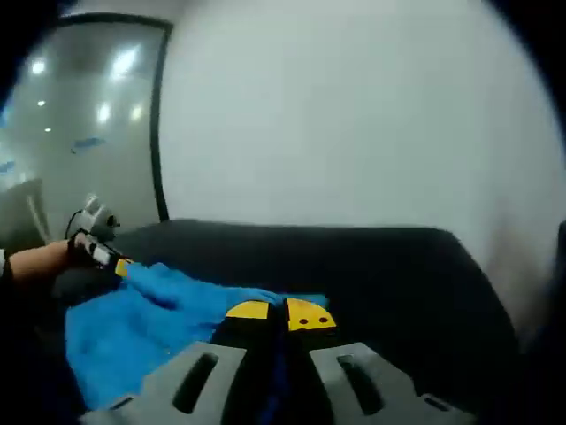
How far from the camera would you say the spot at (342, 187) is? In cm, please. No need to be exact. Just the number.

47

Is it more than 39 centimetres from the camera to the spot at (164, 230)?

yes

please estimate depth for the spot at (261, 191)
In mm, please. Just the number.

597

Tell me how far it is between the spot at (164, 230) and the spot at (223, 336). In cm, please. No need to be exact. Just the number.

78

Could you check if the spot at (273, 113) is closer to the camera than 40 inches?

yes

